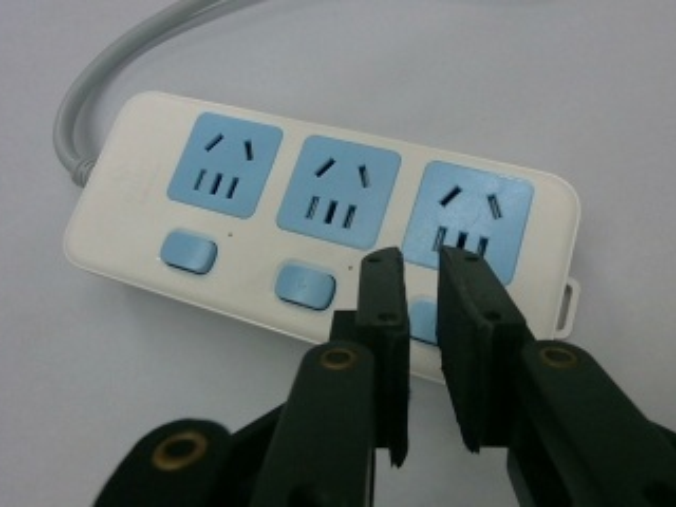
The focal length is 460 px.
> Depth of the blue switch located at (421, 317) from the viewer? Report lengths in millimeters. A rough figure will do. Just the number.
134
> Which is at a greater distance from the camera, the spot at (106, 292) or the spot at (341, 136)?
spot at (106, 292)
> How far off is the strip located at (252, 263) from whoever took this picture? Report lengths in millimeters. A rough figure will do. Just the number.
151
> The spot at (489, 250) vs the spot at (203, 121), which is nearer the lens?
spot at (489, 250)
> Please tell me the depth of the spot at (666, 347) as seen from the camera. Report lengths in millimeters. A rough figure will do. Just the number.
141
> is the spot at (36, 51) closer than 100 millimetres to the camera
no
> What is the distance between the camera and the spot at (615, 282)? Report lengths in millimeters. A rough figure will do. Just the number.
150
